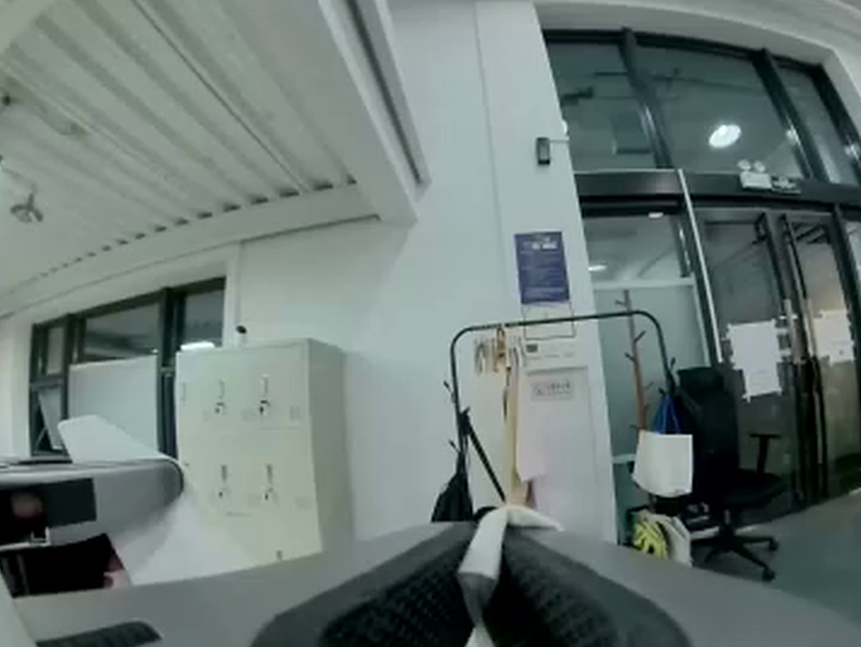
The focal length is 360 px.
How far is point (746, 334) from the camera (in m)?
2.468
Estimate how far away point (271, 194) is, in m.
2.165
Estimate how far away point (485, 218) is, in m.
2.269
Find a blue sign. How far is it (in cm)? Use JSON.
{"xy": [541, 266], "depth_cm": 220.3}
